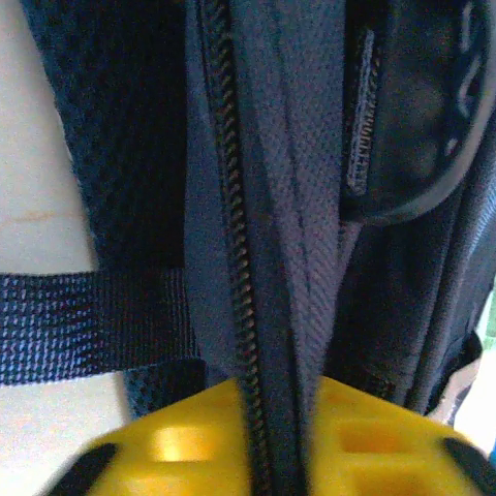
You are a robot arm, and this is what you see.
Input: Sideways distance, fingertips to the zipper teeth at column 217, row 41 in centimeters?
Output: left: 1.0cm
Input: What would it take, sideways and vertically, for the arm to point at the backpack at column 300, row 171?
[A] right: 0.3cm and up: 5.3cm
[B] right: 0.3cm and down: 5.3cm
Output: A
